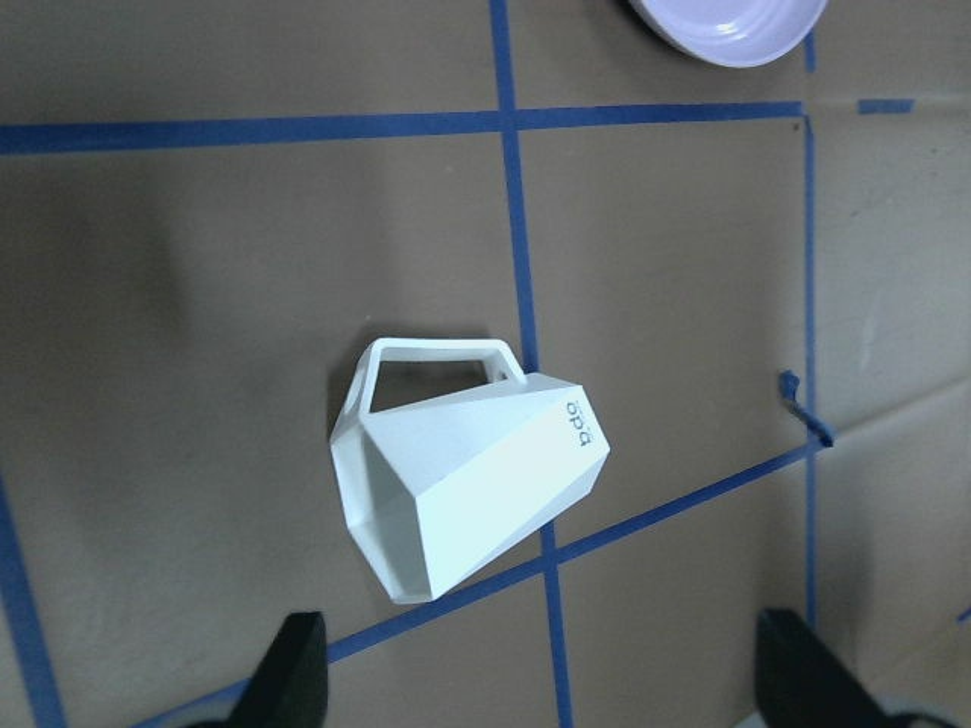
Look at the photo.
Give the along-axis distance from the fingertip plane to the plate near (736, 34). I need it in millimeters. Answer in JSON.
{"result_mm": 274}

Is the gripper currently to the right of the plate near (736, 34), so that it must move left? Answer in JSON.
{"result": false}

